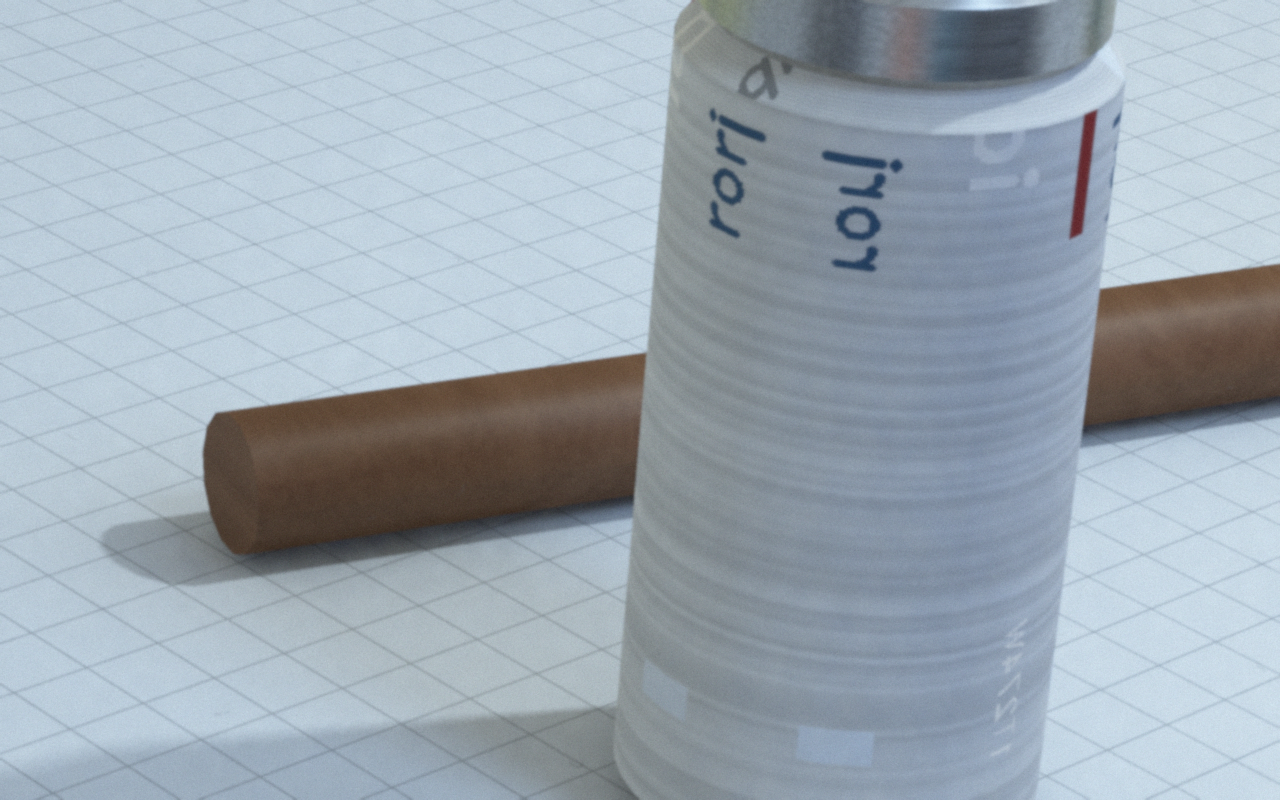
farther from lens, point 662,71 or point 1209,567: point 662,71
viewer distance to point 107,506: 89.2 centimetres
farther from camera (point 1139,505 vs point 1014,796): point 1139,505
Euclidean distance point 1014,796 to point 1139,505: 13.7 centimetres
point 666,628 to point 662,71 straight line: 33.2 centimetres
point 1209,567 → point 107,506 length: 19.3 centimetres
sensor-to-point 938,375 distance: 75.2 centimetres
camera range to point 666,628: 78.5 centimetres
